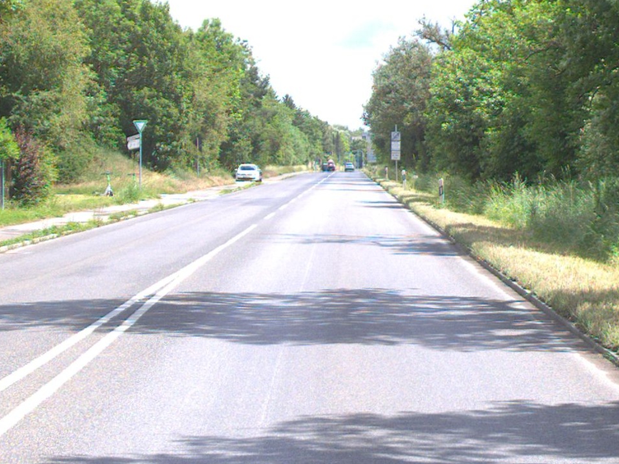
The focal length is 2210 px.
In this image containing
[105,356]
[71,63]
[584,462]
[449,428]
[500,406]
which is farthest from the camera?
[71,63]

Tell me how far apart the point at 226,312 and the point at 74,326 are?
2216 mm

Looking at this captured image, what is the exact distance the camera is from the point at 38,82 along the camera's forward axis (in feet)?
234

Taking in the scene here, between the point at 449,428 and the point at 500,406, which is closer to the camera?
the point at 449,428

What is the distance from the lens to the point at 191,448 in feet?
39.5

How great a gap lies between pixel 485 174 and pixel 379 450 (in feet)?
211

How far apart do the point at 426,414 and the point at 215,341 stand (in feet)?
18.8

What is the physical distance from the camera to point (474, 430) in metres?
13.0

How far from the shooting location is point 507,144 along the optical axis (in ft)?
240

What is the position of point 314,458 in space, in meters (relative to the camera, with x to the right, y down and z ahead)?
(0.03, 1.19, 11.67)

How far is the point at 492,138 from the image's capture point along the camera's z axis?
245 ft

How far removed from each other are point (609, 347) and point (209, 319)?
4.66 metres

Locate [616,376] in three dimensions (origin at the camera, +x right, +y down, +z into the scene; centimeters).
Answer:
(225, 105, 1617)

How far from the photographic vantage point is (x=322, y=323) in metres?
21.2

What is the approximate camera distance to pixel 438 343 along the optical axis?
1924 cm

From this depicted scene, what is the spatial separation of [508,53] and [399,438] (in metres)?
65.5

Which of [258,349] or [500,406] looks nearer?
[500,406]

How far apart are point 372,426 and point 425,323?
8.23 meters

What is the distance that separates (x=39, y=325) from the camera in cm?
2140

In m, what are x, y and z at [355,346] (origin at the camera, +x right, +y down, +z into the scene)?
(0.39, 0.96, 18.64)

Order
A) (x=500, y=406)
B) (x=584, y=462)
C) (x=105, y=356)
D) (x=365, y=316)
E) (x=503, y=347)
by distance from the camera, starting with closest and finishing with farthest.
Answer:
(x=584, y=462) < (x=500, y=406) < (x=105, y=356) < (x=503, y=347) < (x=365, y=316)

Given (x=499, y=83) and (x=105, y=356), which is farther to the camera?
(x=499, y=83)

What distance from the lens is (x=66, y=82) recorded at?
72220 mm
